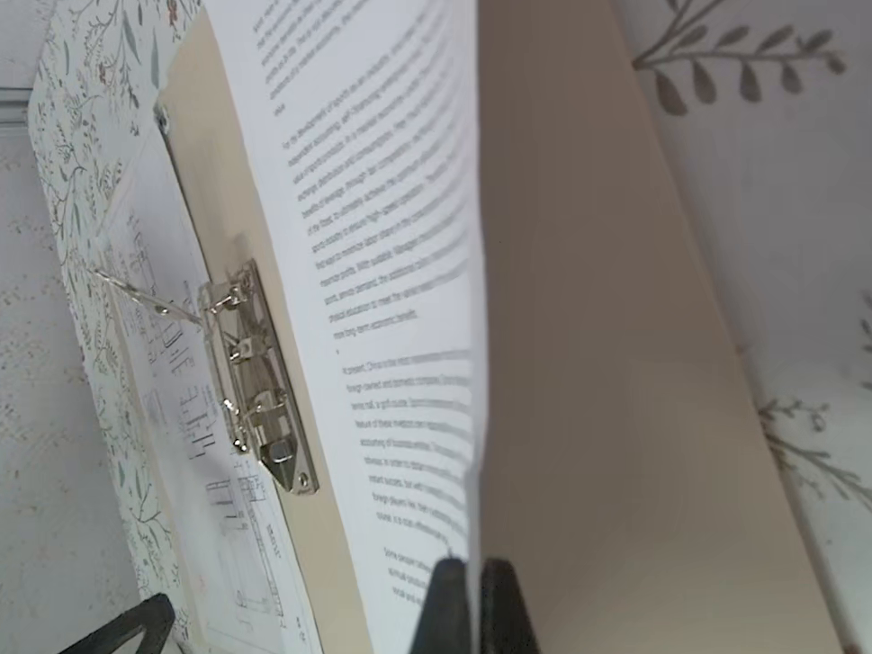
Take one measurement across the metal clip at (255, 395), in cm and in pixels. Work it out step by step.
Physical size ~ 9.5 cm
Endpoints: (223, 281), (282, 487)
Apparent size = sqrt((282 - 223)**2 + (487 - 281)**2) = 214 px
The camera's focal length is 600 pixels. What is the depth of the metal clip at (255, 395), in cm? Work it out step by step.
Distance = focal length * physical size / apparent size = 600 * 9.5 / 214 = 26.6 cm
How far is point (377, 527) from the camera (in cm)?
23.0
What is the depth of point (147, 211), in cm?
37.1
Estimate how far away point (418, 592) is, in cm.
21.7
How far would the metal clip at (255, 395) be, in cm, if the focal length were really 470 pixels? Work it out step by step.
Distance = focal length * physical size / apparent size = 470 * 9.5 / 214 = 20.9 cm
